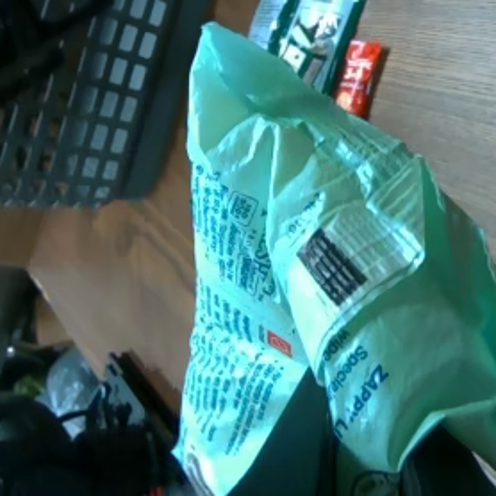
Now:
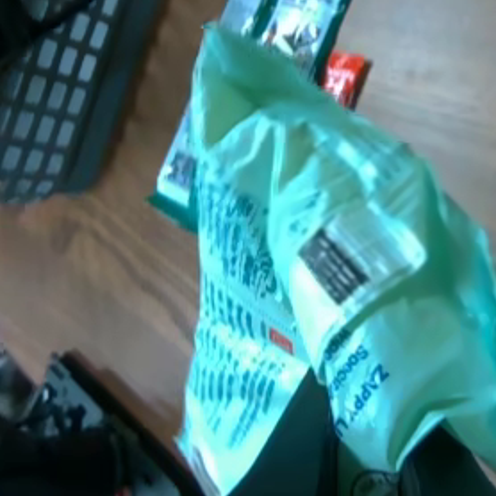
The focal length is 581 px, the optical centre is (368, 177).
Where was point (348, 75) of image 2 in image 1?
[366, 64]
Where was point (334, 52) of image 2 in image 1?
[353, 41]
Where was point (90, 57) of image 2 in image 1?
[139, 67]
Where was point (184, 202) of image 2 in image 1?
hidden
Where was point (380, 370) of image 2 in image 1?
moved
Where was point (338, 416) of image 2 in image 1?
on the gripper
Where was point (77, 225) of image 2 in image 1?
[136, 229]
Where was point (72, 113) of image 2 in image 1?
[124, 121]
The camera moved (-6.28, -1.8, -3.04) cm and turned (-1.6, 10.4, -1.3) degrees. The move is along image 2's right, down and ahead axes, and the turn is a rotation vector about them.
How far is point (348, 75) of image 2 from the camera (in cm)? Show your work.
In image 1: (366, 64)
Lens distortion: small
Corrected for the turn = (366, 64) rotated by (1.6, -10.4, 1.3) degrees = (262, 44)
Shift in x = 262 - 348 = -86 px
Pixels from centre = 262 - 368 = -106 px
Depth = (focal length * move right - pixels from centre * move ahead) / shift = (581 * (-6.28) - (-106) * (-3.04)) / (-86) = (-3648.68 - 322.24) / (-86) = -3970.92 / (-86) = 46.2 cm
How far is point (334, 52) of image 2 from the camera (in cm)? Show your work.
In image 1: (353, 41)
Lens distortion: small
Corrected for the turn = (353, 41) rotated by (1.6, -10.4, 1.3) degrees = (249, 19)
Shift in x = 249 - 334 = -85 px
Pixels from centre = 249 - 368 = -119 px
Depth = (focal length * move right - pixels from centre * move ahead) / shift = (581 * (-6.28) - (-119) * (-3.04)) / (-85) = (-3648.68 - 361.76) / (-85) = -4010.44 / (-85) = 47.2 cm
